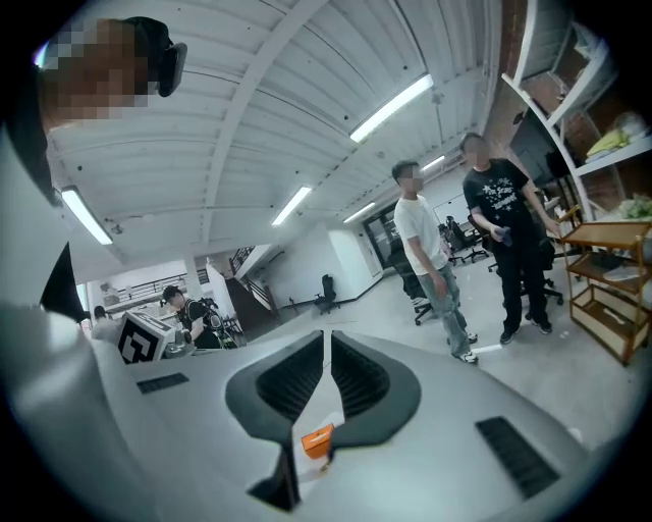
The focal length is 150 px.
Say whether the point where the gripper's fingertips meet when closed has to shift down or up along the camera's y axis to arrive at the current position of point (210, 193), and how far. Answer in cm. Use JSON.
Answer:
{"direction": "up", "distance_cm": 97.7}

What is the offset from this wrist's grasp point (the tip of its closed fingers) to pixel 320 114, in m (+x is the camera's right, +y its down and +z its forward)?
(-0.080, -1.792, 1.372)

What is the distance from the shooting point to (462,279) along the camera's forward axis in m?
2.29

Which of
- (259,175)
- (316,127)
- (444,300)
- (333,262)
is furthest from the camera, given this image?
(333,262)

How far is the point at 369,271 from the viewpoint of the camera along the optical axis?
5042 millimetres

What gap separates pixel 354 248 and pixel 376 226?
1.03 metres

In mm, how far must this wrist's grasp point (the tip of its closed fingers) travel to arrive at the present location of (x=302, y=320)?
4342

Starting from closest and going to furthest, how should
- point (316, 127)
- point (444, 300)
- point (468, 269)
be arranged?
point (444, 300), point (316, 127), point (468, 269)

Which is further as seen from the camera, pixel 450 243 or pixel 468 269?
pixel 450 243

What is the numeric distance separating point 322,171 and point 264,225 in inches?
78.19

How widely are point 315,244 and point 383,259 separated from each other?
90.59 inches

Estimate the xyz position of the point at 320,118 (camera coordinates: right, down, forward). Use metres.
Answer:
(-0.089, -1.728, 1.537)

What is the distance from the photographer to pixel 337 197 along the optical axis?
3838 millimetres

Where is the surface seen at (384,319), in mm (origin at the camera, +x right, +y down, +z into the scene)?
(958, 1043, 2404)

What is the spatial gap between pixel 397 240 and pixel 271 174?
220.4 centimetres

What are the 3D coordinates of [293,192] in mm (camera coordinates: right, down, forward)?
(-670, -1305, 2905)

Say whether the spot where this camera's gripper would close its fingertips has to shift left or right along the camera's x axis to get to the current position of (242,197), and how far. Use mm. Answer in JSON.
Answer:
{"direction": "left", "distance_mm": 1454}

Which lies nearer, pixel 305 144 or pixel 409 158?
pixel 305 144

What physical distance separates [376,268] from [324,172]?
3644 millimetres

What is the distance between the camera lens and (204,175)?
5.223 feet

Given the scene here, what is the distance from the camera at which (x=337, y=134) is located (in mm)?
1880

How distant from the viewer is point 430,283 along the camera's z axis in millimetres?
1072

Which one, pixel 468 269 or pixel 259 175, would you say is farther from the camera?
pixel 468 269

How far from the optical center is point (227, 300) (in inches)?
193.79

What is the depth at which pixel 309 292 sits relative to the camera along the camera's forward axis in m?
5.15

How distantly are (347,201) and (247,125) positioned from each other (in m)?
3.35

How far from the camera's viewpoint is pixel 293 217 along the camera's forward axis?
396.9 cm
